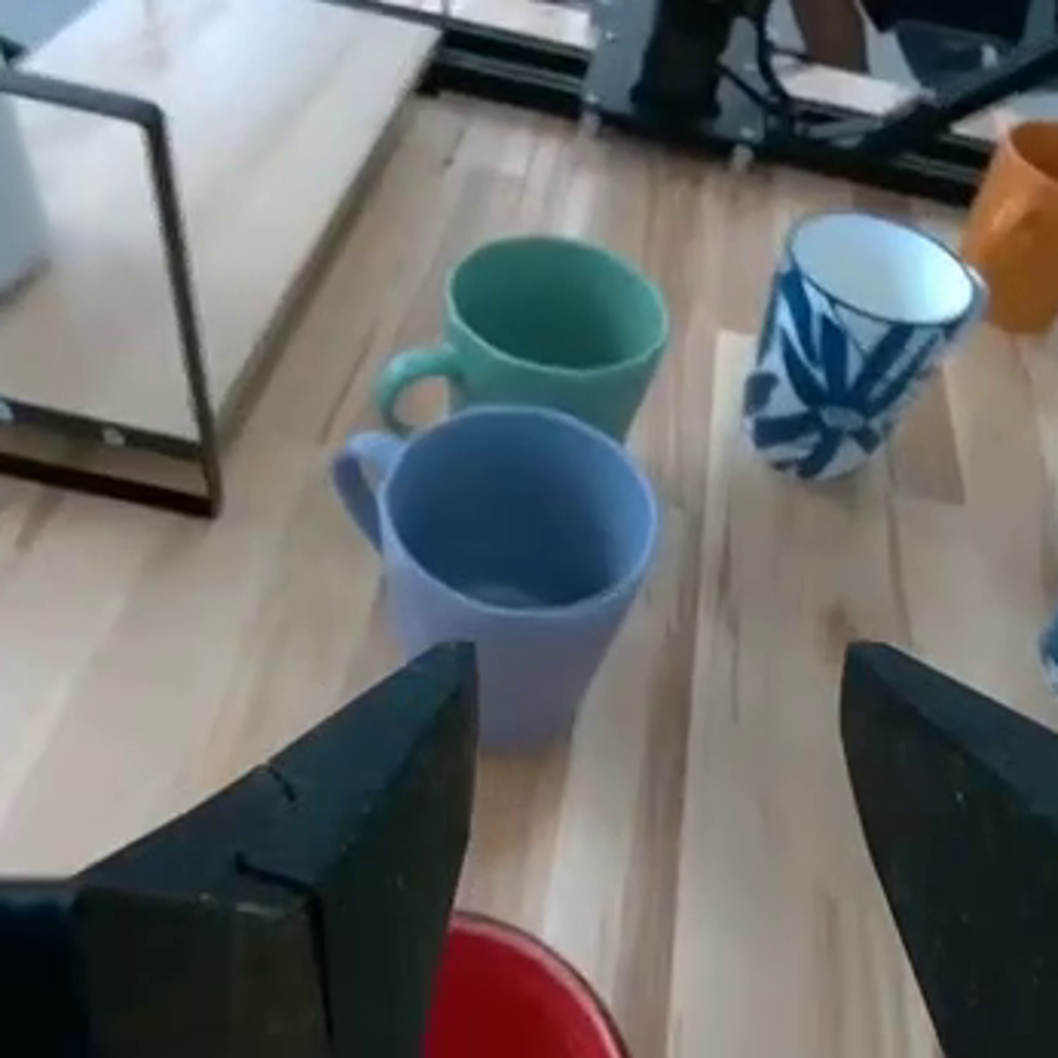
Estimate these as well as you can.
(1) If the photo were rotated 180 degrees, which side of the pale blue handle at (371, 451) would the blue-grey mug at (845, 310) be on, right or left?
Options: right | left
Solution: left
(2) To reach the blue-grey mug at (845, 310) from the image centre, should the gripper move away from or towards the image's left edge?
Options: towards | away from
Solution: away from
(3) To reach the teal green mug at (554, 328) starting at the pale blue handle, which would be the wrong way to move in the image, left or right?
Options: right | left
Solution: left
